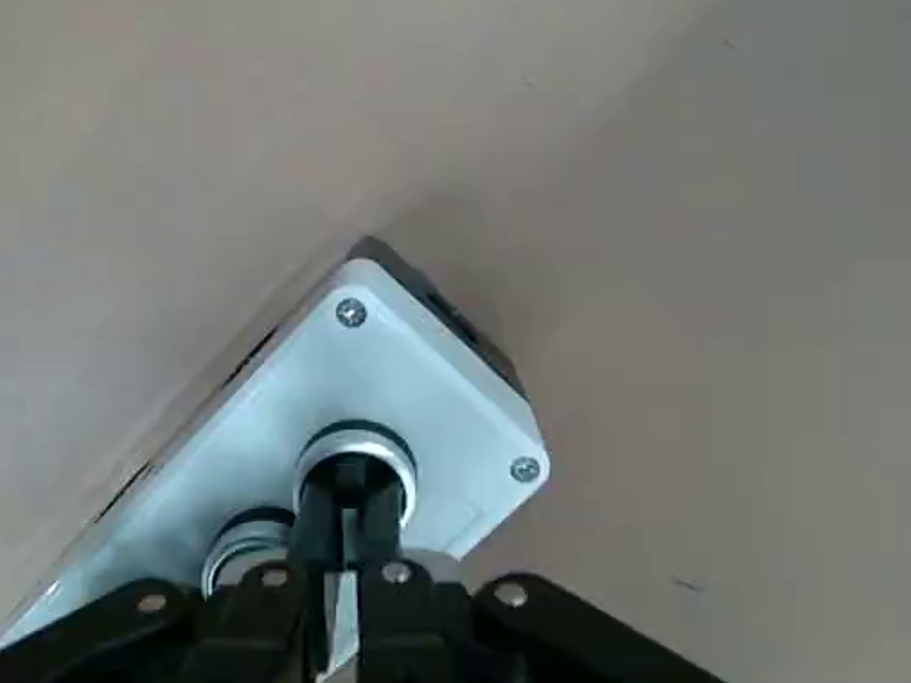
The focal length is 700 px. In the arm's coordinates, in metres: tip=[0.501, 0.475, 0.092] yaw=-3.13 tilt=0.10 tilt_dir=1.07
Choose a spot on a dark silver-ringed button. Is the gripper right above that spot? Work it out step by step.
Dark silver-ringed button: pixel (380, 453)
Spot straight below the gripper: (383, 381)
Error right in the image: about 0.004 m
Error up in the image: about 0.012 m (as if seen from straight overhead; perspective puts the point's pixel below the landing spot)
Image right, in the arm's axes = (cos(yaw), sin(yaw)) = (cos(-3.13), sin(-3.13)) = (-1.000, -0.012)
Image up, in the arm's axes = (-sin(yaw), cos(yaw)) = (0.012, -1.000)
Move = error right * image right + error up * image up = 0.004 * (-1.000, -0.012) + 0.012 * (0.012, -1.000) = (-0.004, -0.012) m
Goal = tip + move = (0.501, 0.475) + (-0.004, -0.012) = (0.497, 0.463) m
Length of the move = sqrt((-0.004)^2 + (-0.012)^2) = 0.013 m
Lined up (within 0.02 m)? 0.013 < 0.02, so yes
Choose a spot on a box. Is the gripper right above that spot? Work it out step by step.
Box: pixel (419, 372)
Spot straight below the gripper: (383, 381)
Error right in the image: about 0.013 m
Error up in the image: about 0.028 m
Image right, in the arm's axes = (cos(yaw), sin(yaw)) = (cos(-3.13), sin(-3.13)) = (-1.000, -0.012)
Image up, in the arm's axes = (-sin(yaw), cos(yaw)) = (0.012, -1.000)
Move = error right * image right + error up * image up = 0.013 * (-1.000, -0.012) + 0.028 * (0.012, -1.000) = (-0.013, -0.028) m
Goal = tip + move = (0.501, 0.475) + (-0.013, -0.028) = (0.488, 0.447) m
Length of the move = sqrt((-0.013)^2 + (-0.028)^2) = 0.031 m
Lined up (within 0.02 m)? 0.031 >= 0.02, so no
